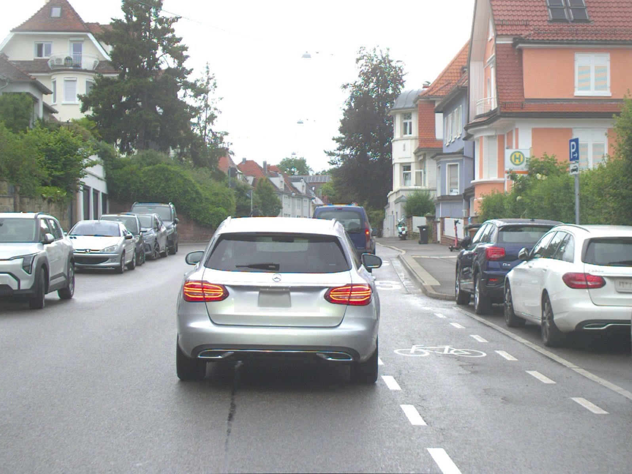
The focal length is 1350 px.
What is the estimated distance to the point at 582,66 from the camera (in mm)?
54900

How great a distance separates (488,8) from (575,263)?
153 feet

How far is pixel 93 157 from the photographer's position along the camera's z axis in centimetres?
5321

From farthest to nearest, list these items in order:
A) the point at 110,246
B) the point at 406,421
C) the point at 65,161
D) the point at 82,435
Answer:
the point at 65,161
the point at 110,246
the point at 406,421
the point at 82,435

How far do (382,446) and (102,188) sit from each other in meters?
52.9

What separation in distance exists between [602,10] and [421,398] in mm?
47906

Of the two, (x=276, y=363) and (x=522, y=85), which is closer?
(x=276, y=363)

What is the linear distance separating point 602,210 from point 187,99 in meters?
47.0

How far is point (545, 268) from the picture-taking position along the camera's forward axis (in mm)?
16986

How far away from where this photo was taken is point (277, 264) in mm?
10906

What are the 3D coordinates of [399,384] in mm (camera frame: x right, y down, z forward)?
(752, 1319, 12208)

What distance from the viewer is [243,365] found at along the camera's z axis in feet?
37.1

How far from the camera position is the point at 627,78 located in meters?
54.9

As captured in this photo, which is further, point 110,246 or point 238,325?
point 110,246

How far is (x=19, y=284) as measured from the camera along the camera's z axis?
70.7ft

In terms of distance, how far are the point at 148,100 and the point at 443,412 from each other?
65535 millimetres

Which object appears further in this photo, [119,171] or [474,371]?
[119,171]

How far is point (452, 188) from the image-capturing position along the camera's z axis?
71.4 metres

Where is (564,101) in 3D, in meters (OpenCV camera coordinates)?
(10.04, -5.44, 54.73)

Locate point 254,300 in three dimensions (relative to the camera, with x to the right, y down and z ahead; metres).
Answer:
(-0.49, 0.50, 10.78)

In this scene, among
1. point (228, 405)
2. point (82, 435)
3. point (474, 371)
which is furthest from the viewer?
point (474, 371)

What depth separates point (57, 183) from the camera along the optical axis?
175 ft

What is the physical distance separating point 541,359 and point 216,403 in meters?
5.32
